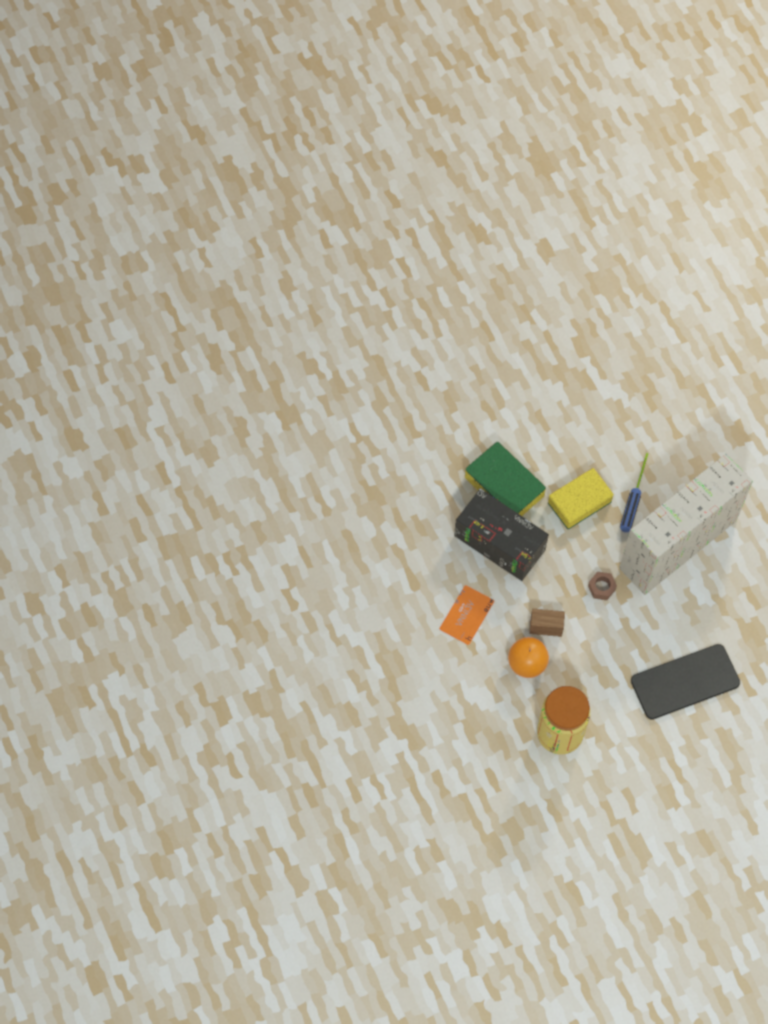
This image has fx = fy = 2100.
Q1. Give me the depth of the screwdriver at pixel 632,504. (Unit: meters)
A1. 3.34 m

Q2. How far does the phone at pixel 685,681 sit from the screwdriver at pixel 632,504 in meters?
A2. 0.30 m

Q3. Say the depth of the block at pixel 547,622. (Unit: meters)
A3. 3.23 m

